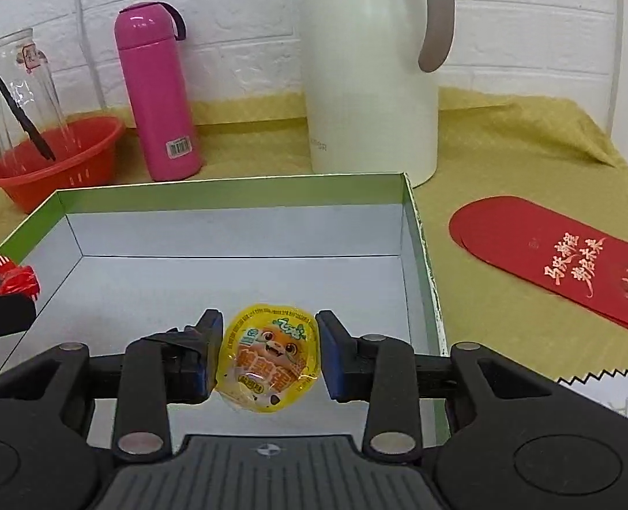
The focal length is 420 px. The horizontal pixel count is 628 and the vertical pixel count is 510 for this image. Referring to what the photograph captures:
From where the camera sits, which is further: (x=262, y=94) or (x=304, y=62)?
(x=262, y=94)

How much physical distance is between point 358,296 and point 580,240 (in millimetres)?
193

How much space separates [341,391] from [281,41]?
44.1 centimetres

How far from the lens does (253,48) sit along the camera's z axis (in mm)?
448

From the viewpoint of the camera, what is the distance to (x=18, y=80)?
14.33 inches

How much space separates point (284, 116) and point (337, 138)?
12.6 cm

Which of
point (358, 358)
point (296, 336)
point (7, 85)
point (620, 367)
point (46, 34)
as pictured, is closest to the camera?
point (358, 358)

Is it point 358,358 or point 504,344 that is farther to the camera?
point 504,344

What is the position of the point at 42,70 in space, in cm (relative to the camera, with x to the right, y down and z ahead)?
(-30.3, -20.4, 38.1)

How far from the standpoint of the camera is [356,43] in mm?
325

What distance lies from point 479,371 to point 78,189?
12.74 inches

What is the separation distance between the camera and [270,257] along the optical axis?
0.328 meters

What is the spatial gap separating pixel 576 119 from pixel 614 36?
12.2cm

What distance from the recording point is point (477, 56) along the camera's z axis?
42.3 centimetres

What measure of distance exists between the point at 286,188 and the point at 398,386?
0.227 metres

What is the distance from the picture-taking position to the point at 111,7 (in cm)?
42.3

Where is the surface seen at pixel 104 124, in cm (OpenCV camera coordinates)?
(-26.4, -16.3, 48.1)

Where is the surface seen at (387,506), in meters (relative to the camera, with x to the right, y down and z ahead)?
(0.010, 0.032, 0.048)

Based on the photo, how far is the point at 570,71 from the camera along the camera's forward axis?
1.351 ft

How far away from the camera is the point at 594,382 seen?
0.206 m

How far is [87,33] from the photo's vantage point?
445 millimetres

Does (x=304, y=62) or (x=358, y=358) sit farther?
(x=304, y=62)

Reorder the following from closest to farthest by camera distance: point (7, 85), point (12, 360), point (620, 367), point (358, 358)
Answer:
1. point (358, 358)
2. point (620, 367)
3. point (12, 360)
4. point (7, 85)
